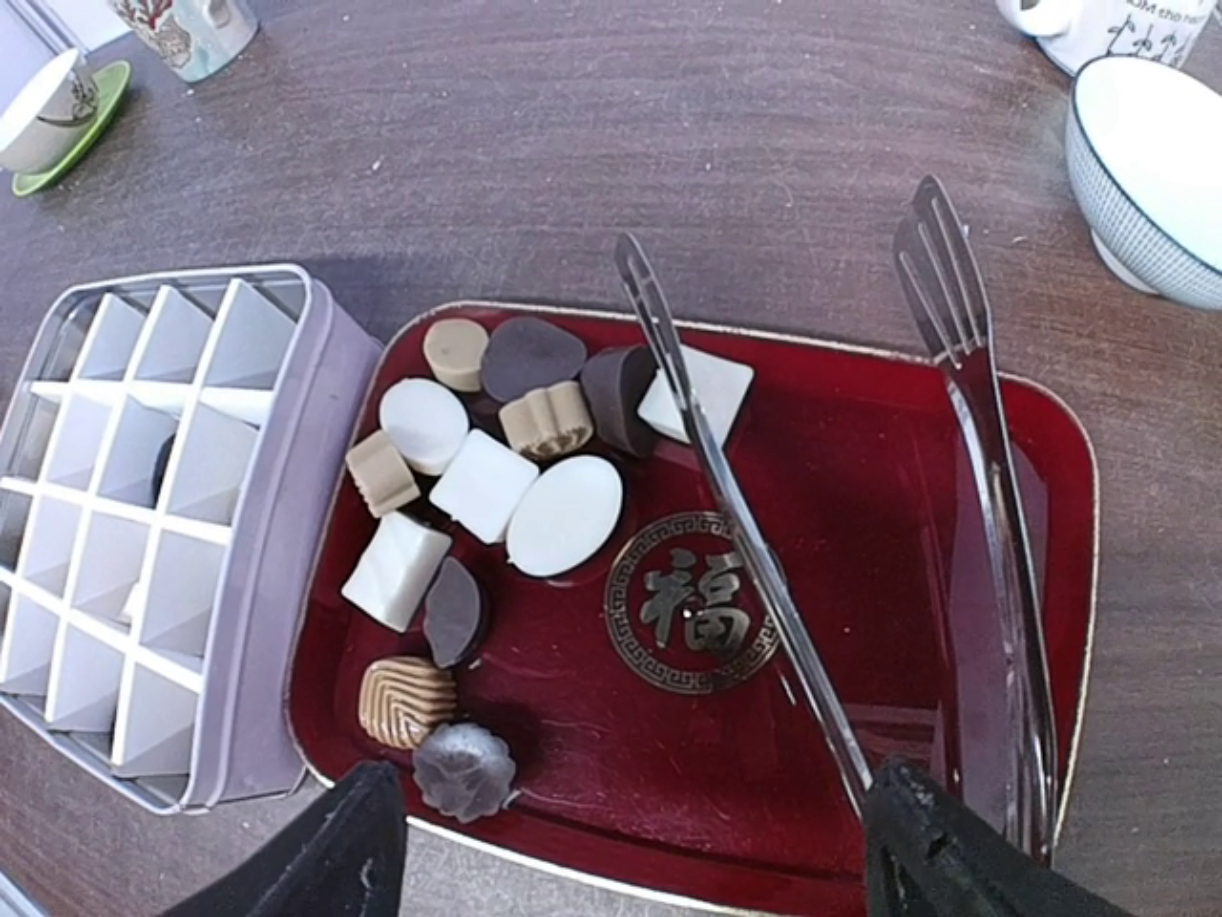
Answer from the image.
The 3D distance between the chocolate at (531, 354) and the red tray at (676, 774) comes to 14 cm.
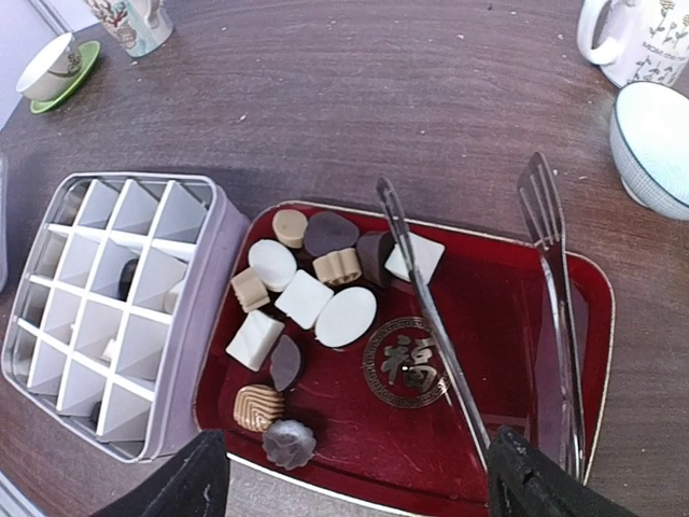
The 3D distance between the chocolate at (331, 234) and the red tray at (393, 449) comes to 14 cm.
